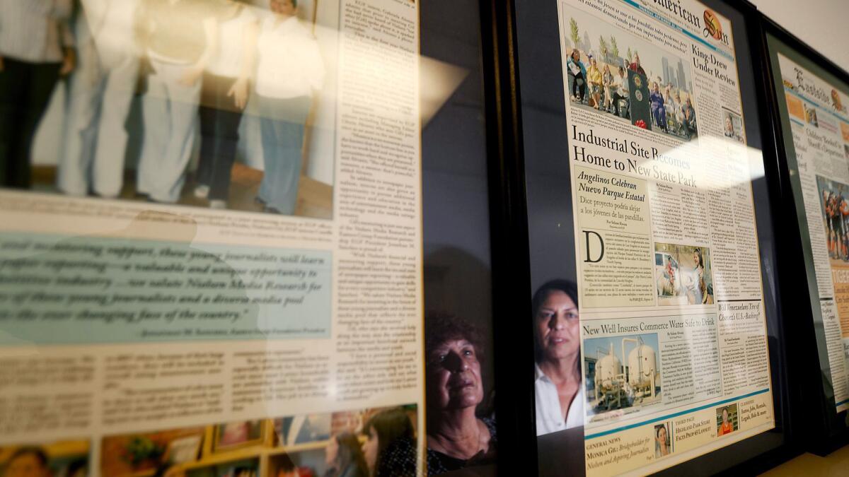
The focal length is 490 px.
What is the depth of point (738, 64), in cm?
76.6
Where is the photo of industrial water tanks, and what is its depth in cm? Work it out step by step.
Location: (621, 372)
Edge pixels: (586, 405), (656, 342)
Apparent size = sqrt((656 - 586)^2 + (405 - 342)^2) = 94 px
Real size: about 10.1 cm
Distance from the camera = focal length * real size / apparent size = 490 * 10.1 / 94 = 52.6 cm
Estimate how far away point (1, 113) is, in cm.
32.0
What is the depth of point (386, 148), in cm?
43.7
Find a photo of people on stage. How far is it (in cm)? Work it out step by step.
Location: (627, 78)
Edge pixels: (566, 36), (697, 126)
Apparent size = sqrt((697 - 566)^2 + (126 - 36)^2) = 159 px
Real size: about 19.5 cm
Distance from the camera = focal length * real size / apparent size = 490 * 19.5 / 159 = 60.1 cm
